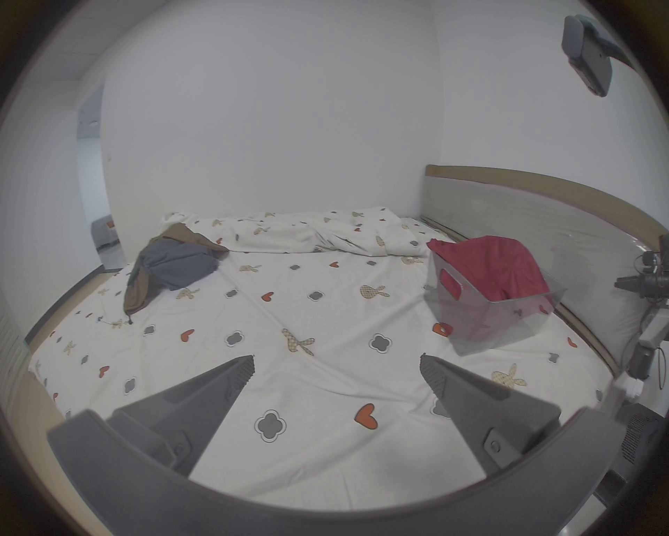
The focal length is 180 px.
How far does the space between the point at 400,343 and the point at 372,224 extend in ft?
2.51

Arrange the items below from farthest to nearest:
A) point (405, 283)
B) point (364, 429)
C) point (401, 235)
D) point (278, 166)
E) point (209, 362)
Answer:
point (278, 166) > point (401, 235) > point (405, 283) > point (209, 362) > point (364, 429)

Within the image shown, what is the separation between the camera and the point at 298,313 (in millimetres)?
434

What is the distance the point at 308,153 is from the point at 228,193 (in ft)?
2.05

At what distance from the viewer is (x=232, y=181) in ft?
3.55

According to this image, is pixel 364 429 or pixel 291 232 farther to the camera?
pixel 291 232

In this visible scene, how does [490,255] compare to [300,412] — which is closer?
[300,412]

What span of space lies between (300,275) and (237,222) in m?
0.65

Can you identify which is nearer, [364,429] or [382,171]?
[364,429]

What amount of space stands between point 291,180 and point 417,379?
124.0 cm

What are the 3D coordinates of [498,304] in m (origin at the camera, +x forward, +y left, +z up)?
(0.224, -0.260, -0.055)

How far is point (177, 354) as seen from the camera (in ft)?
0.98

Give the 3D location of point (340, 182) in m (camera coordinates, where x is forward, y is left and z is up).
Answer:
(1.157, -0.039, 0.593)

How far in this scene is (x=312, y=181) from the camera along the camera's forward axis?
1.14 meters

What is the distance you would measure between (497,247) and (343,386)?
1.666ft

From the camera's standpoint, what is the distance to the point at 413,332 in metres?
0.37

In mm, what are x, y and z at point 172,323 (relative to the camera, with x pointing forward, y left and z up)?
(376, 440, -146)

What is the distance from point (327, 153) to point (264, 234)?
2.325 ft

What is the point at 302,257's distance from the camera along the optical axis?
725mm

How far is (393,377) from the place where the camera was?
0.28 meters

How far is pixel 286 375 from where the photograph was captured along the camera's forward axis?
0.28 meters

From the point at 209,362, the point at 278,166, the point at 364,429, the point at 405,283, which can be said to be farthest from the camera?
the point at 278,166

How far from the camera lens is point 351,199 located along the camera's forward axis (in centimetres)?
121.3
